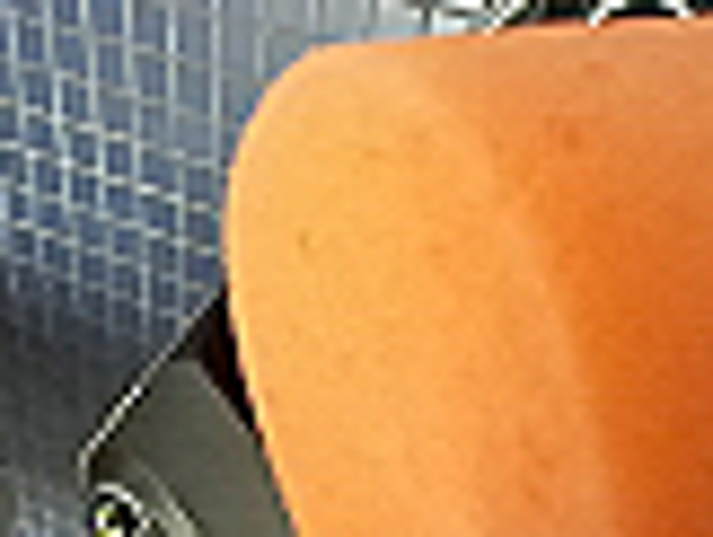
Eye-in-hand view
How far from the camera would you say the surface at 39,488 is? It's about 1.292 meters away.
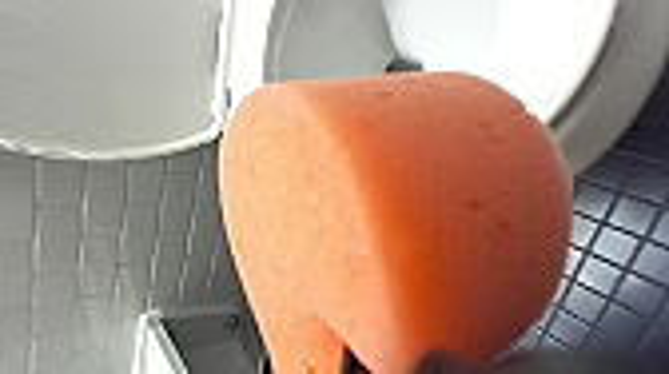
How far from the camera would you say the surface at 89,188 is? It's about 0.731 meters away.
